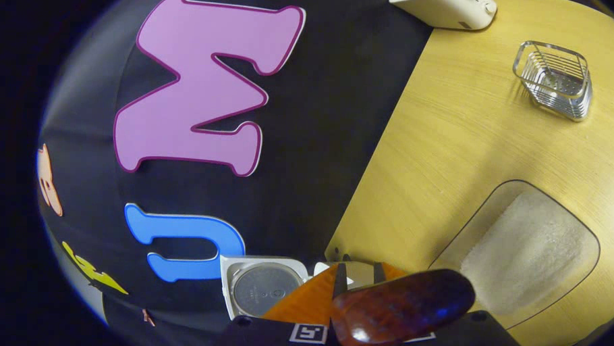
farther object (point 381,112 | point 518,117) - point 381,112
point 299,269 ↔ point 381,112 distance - 51 centimetres
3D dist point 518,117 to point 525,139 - 5 centimetres
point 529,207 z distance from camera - 19 centimetres
